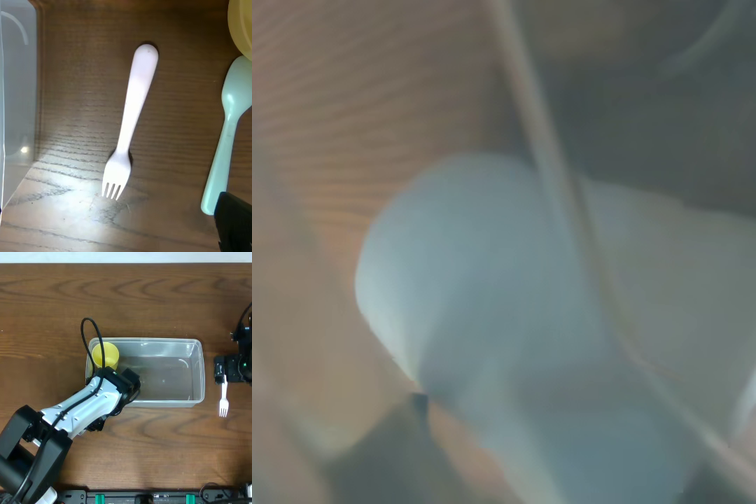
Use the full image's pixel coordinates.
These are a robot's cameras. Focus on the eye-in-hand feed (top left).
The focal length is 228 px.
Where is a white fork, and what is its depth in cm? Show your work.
Location: (128, 120)
Opposite edges: (110, 198), (148, 44)
Span in the image = √((148 − 110)² + (198 − 44)²) = 159 px
Actual span ≈ 15.9 cm
Depth = focal length × actual span / span in the image = 228 × 15.9 / 159 = 22.8 cm
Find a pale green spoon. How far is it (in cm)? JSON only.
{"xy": [229, 133], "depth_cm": 21.5}
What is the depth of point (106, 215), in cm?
24.8
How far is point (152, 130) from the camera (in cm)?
22.2
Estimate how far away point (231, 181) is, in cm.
22.9
